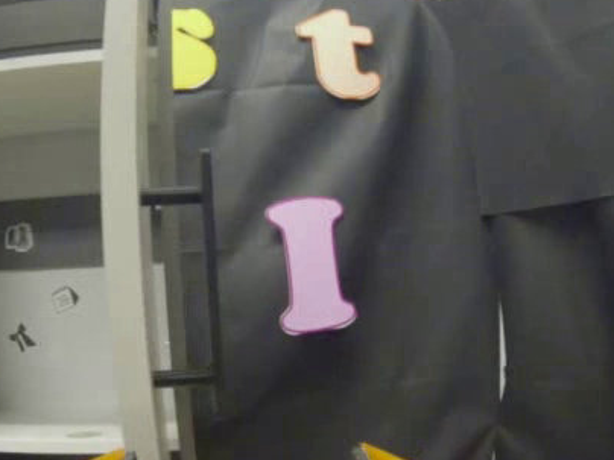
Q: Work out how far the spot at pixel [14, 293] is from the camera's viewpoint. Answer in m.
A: Roughly 0.650 m from the viewpoint.
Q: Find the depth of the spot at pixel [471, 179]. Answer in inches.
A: The spot at pixel [471, 179] sits about 44.3 in away.
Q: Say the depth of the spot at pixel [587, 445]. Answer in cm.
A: Looks like 80.3 cm.
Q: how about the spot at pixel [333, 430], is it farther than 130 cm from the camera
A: nope
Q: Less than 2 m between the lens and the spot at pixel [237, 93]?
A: yep
